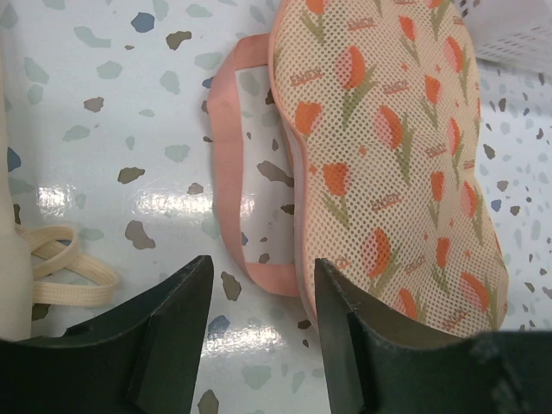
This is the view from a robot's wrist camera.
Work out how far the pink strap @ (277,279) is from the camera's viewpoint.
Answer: About 20.7 centimeters.
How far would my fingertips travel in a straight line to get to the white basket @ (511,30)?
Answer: About 30.2 centimeters.
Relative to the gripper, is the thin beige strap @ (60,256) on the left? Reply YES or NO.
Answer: YES.
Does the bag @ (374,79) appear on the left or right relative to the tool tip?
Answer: Right.
